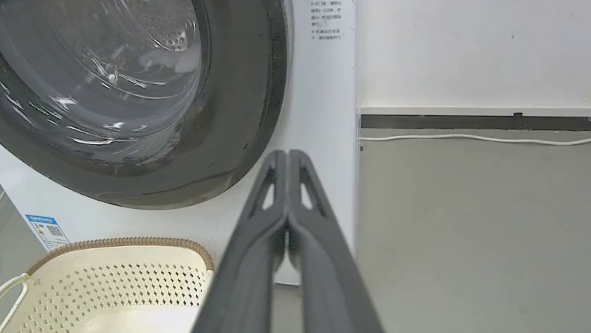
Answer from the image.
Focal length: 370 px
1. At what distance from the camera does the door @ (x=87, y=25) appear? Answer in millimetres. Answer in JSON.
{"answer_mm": 432}
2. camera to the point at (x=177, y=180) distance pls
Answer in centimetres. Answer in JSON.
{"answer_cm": 44.9}
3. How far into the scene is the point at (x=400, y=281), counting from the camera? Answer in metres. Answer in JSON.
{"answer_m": 0.659}
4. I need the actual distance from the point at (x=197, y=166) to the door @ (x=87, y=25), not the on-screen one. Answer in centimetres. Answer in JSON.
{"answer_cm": 23.1}
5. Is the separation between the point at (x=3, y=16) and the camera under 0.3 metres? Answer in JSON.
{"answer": false}
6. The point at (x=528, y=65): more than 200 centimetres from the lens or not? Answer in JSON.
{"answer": false}
